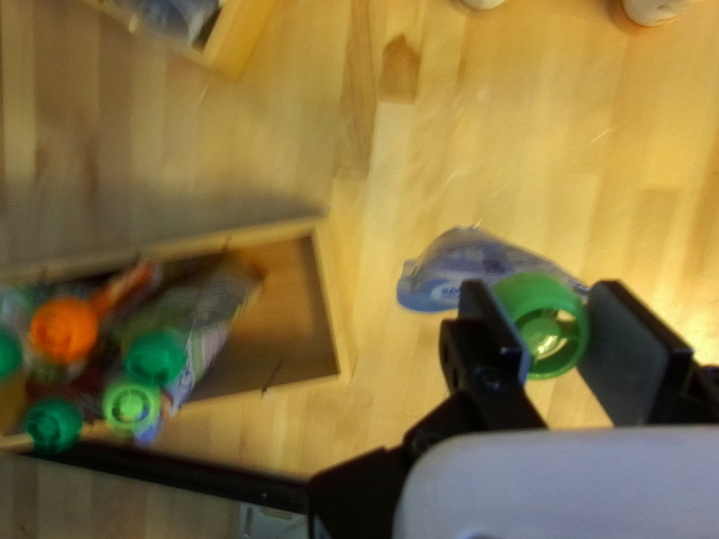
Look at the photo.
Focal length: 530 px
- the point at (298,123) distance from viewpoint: 40.8 cm
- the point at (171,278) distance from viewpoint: 37.1 cm
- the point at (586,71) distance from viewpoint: 38.6 cm
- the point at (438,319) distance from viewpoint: 42.6 cm
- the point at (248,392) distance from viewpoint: 37.8 cm
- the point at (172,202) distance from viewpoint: 42.8 cm
